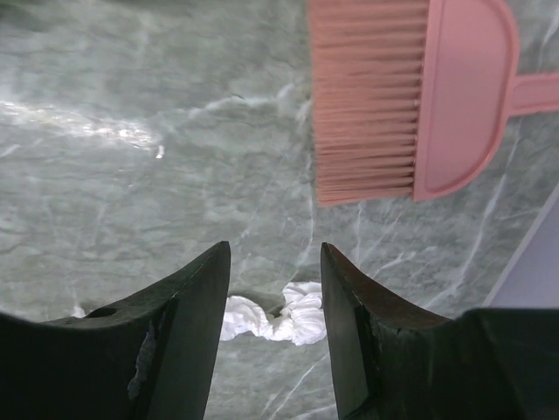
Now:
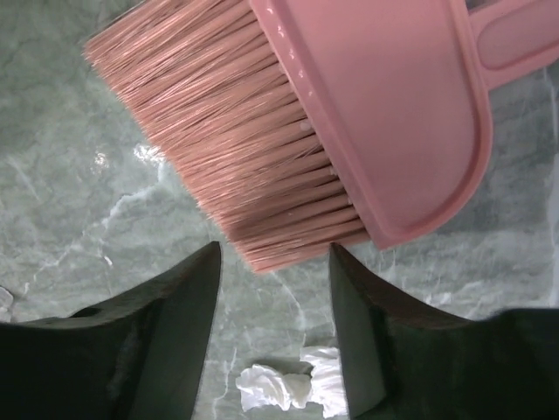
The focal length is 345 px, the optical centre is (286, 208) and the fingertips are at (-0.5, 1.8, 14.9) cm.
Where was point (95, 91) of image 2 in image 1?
[283, 10]
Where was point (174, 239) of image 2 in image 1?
[249, 150]
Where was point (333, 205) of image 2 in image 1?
[401, 162]
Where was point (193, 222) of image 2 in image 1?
[278, 141]
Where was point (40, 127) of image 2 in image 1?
[206, 6]
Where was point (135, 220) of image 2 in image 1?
[226, 121]
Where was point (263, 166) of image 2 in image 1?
[377, 119]
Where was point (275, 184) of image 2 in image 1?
[375, 134]
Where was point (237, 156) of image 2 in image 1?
[366, 105]
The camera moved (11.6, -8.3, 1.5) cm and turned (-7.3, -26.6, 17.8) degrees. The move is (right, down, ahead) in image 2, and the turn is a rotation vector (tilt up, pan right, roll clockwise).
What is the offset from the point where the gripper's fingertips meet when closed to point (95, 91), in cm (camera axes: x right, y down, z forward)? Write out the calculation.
Match in image 1: (283, 10)
Lens distortion: small
Without the rotation = (283, 10) rotated by (7.3, 26.6, -17.8) degrees = (377, -84)
Parallax in x = 377 - 95 = 282 px
Pixels from centre = 377 - 286 = 91 px
Depth = (focal length * move right - pixels from centre * move ahead) / parallax = (345 * 11.6 - 91 * 1.5) / 282 = (4002 - 136.5) / 282 = 3865.5 / 282 = 13.7 cm
Right of the camera = (x - centre x) * depth / focal length = (95 - 286) * 13.7 / 345 = -7.6 cm
Down from the camera = (y - centre y) * depth / focal length = (91 - 208) * 13.7 / 345 = -4.6 cm
From the fingertips = (right, down, depth) - fingertips = (-7.6, -4.6, 13.7) - (-0.5, 1.8, 14.9) = (-7.1, -6.4, -1.2) cm
Between the fingers? no
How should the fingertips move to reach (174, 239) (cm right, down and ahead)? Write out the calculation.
Match in image 1: (249, 150)
Lens distortion: small
Without the rotation = (249, 150) rotated by (7.3, 26.6, -17.8) degrees = (388, 89)
Parallax in x = 388 - 174 = 214 px
Pixels from centre = 388 - 286 = 102 px
Depth = (focal length * move right - pixels from centre * move ahead) / parallax = (345 * 11.6 - 102 * 1.5) / 214 = (4002 - 153) / 214 = 3849 / 214 = 18.0 cm
Right of the camera = (x - centre x) * depth / focal length = (174 - 286) * 18.0 / 345 = -5.8 cm
Down from the camera = (y - centre y) * depth / focal length = (239 - 208) * 18.0 / 345 = 1.6 cm
From the fingertips = (right, down, depth) - fingertips = (-5.8, 1.6, 18.0) - (-0.5, 1.8, 14.9) = (-5.3, -0.2, 3.1) cm
Between the fingers? no
